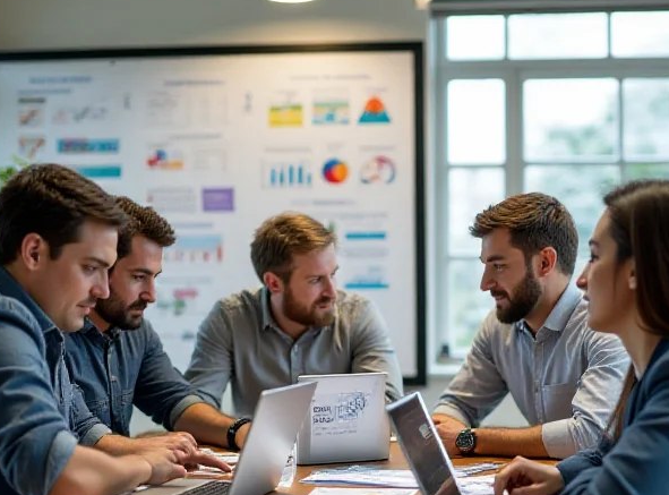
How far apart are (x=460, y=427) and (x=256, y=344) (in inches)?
36.2

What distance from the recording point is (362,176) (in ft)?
16.5

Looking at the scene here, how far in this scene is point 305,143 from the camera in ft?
16.7

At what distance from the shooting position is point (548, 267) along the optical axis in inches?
122

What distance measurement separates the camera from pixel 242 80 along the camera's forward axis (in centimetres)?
513

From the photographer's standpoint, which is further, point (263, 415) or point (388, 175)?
point (388, 175)

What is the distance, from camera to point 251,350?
3.52 m

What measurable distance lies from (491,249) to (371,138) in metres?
1.95

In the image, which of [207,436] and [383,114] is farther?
[383,114]

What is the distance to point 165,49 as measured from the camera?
5.18 m

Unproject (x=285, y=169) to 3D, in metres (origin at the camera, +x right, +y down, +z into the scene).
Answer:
(-0.23, -0.36, 5.08)

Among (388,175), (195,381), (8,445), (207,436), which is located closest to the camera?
(8,445)

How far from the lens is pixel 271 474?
210 cm

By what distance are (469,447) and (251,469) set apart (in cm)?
84

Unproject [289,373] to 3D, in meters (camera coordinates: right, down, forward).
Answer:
(-0.15, 0.41, 3.51)

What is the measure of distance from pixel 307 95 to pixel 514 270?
7.25 ft

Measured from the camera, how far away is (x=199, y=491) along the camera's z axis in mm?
2091

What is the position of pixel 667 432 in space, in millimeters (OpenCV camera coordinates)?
(489, 271, 1577)

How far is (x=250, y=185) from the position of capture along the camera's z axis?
16.7 ft

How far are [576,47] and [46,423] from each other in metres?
3.93

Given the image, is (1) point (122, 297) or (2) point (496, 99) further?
(2) point (496, 99)

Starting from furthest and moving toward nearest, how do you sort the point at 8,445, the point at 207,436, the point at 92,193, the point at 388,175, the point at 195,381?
the point at 388,175 → the point at 195,381 → the point at 207,436 → the point at 92,193 → the point at 8,445

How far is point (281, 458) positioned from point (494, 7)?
346 cm
